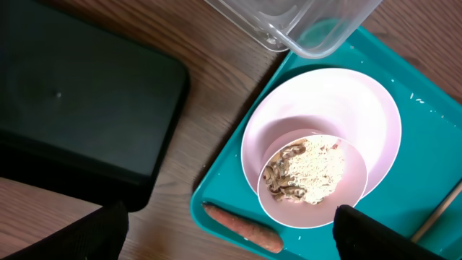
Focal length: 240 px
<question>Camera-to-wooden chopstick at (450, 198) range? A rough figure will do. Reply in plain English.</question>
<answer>The picture puts the wooden chopstick at (450, 198) at a depth of 334 millimeters.</answer>
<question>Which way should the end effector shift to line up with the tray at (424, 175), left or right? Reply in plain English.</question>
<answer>With respect to the fingers, the tray at (424, 175) is located on the right.</answer>
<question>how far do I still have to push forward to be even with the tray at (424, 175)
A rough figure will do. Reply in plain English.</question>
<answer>Along where the gripper points, the separation between its tips and the tray at (424, 175) is 189 millimeters.</answer>
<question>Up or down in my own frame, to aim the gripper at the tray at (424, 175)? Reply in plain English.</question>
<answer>To aim directly at the tray at (424, 175), the end effector must shift, in its own frame, down.</answer>
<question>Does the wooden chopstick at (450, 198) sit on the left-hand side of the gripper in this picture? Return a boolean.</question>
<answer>False</answer>
